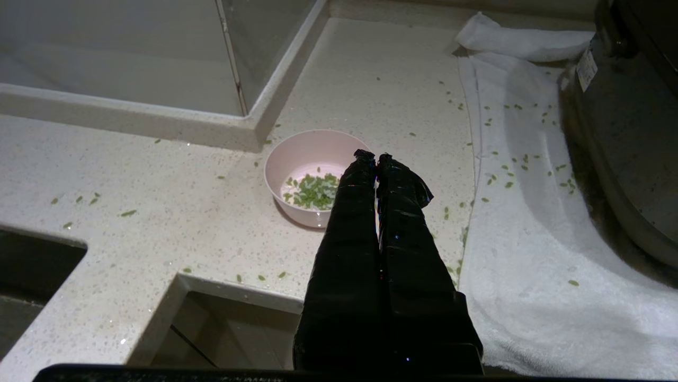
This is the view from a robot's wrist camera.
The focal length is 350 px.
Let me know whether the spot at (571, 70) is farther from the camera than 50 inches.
nope
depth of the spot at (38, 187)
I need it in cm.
approx. 39.6 centimeters
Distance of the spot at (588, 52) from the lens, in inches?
approx. 15.8 inches
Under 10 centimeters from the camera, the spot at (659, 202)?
nope
